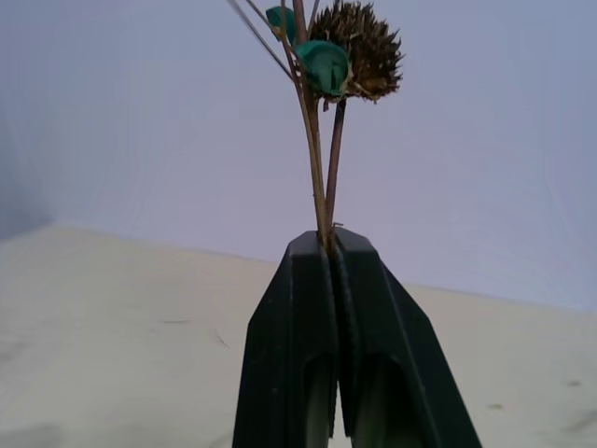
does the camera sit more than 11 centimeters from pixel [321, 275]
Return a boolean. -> False
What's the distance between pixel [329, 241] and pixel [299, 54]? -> 4.8 centimeters
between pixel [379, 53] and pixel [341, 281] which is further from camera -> Pixel [379, 53]
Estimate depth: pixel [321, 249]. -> 8.1 centimeters
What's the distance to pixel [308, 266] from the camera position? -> 7.4 centimeters
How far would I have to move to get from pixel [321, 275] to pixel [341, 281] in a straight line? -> 0.4 centimeters
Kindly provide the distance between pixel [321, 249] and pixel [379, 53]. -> 5.6 centimeters
